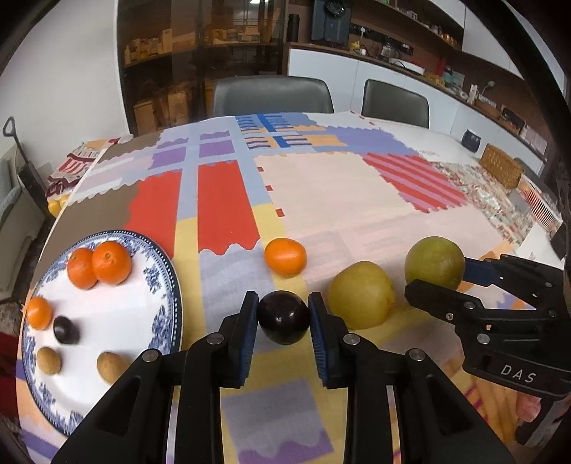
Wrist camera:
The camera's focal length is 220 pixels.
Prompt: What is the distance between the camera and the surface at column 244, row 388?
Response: approx. 122 millimetres

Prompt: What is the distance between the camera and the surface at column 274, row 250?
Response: approx. 173 millimetres

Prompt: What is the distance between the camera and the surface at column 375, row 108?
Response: approx. 722 millimetres

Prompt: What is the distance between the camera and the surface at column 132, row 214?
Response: approx. 229 millimetres

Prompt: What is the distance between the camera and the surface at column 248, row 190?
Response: approx. 266 millimetres

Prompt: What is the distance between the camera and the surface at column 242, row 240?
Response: approx. 211 millimetres

